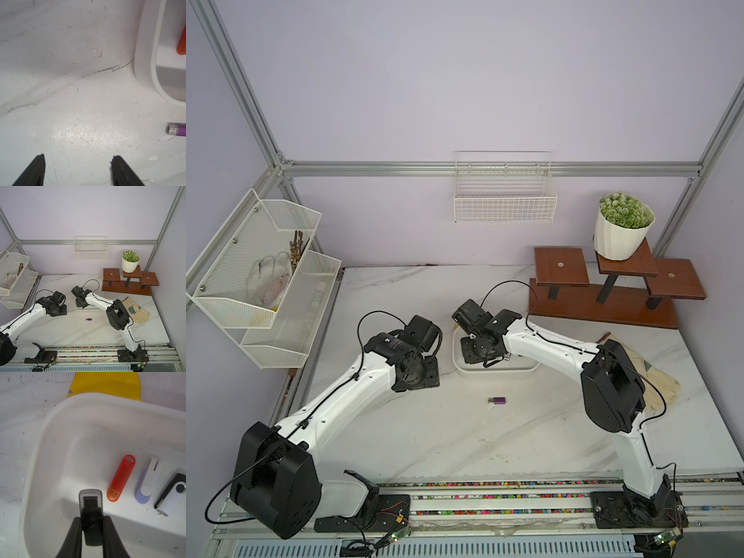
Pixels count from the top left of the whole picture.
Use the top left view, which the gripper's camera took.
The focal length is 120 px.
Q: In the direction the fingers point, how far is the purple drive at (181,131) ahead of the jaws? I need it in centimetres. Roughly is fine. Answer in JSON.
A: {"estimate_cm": 10}
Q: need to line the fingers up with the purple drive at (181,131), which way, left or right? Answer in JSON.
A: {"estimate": "right"}
